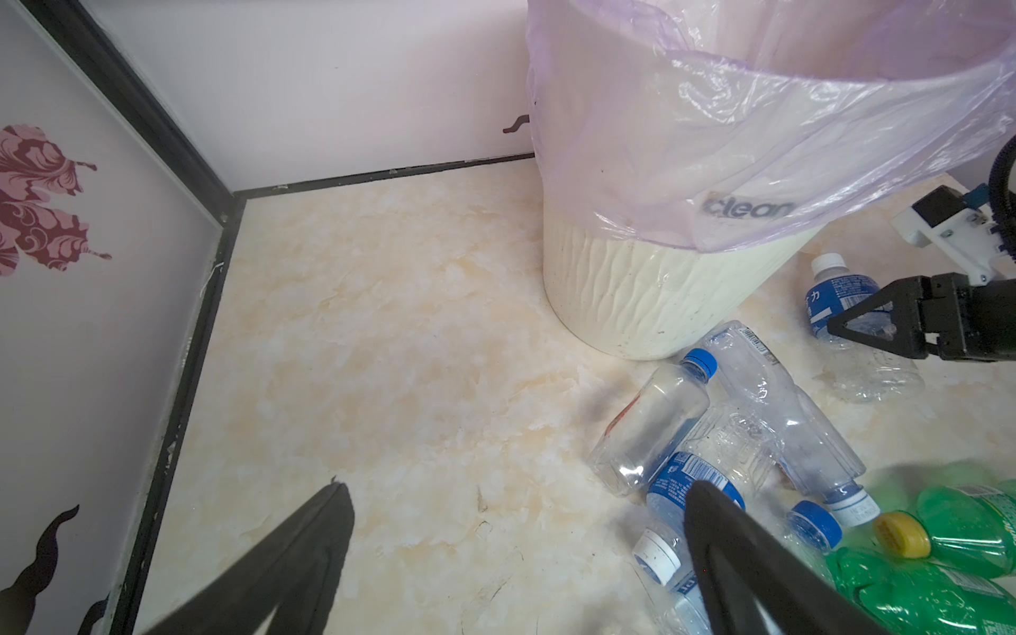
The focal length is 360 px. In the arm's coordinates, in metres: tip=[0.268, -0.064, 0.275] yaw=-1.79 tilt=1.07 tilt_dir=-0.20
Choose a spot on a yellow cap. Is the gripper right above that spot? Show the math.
Yellow cap: pixel (901, 534)
Going straight down, the gripper lands at: (518, 548)
Error right in the picture ≈ 0.306 m
Error up in the picture ≈ 0.006 m
Picture right, in the arm's axes = (cos(yaw), sin(yaw)) = (cos(-1.79), sin(-1.79)) = (-0.217, -0.976)
Picture up, in the arm's axes = (-sin(yaw), cos(yaw)) = (0.976, -0.217)
Move = error right · picture right + error up · picture up = 0.306 · (-0.217, -0.976) + 0.006 · (0.976, -0.217) = (-0.061, -0.300) m
Target = tip + move = (0.268, -0.064) + (-0.061, -0.300) = (0.207, -0.364) m
Length of the move = √((-0.061)² + (-0.300)²) = 0.306 m
Lined up (within 0.02 m)? 0.306 ≥ 0.02, so no
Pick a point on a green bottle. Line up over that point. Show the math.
Green bottle: pixel (918, 598)
Going straight down, the gripper lands at: (518, 548)
Error right in the picture ≈ 0.285 m
Error up in the picture ≈ -0.031 m
Picture right, in the arm's axes = (cos(yaw), sin(yaw)) = (cos(-1.79), sin(-1.79)) = (-0.217, -0.976)
Picture up, in the arm's axes = (-sin(yaw), cos(yaw)) = (0.976, -0.217)
Move = error right · picture right + error up · picture up = 0.285 · (-0.217, -0.976) + (-0.031) · (0.976, -0.217) = (-0.092, -0.271) m
Target = tip + move = (0.268, -0.064) + (-0.092, -0.271) = (0.176, -0.335) m
Length of the move = √((-0.092)² + (-0.271)²) = 0.286 m
Already lined up (within 0.02 m)? 0.286 ≥ 0.02, so no
